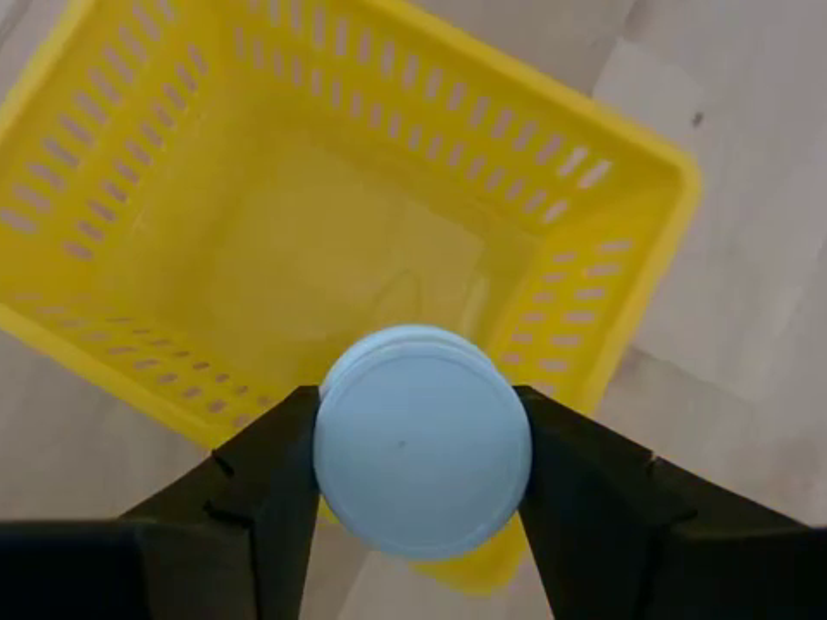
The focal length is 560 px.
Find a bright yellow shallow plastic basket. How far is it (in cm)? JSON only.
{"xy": [271, 178], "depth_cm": 18.7}
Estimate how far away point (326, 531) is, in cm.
17.4
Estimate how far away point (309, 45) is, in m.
0.161
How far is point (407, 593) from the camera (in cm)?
17.4
